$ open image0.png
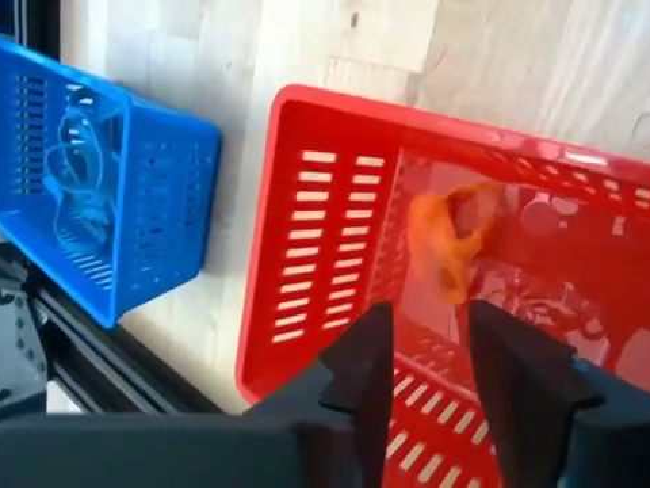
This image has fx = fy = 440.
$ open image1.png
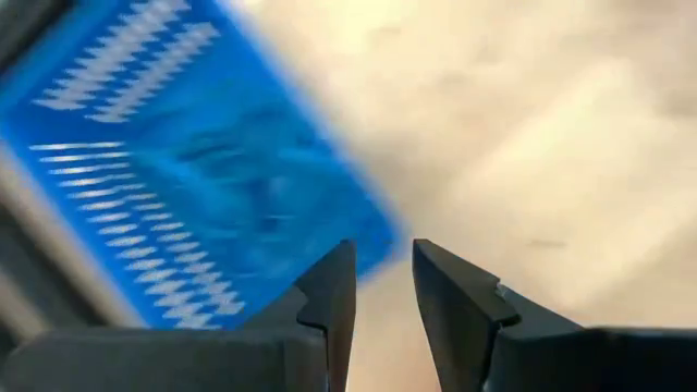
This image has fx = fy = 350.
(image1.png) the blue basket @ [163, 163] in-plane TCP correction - left 11.7 centimetres and up 0.7 centimetres
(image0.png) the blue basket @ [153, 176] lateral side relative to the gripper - left
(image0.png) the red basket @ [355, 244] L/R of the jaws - left
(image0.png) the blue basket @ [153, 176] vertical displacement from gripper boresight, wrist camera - up 1.7 centimetres
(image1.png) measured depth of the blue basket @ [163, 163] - 19.9 centimetres
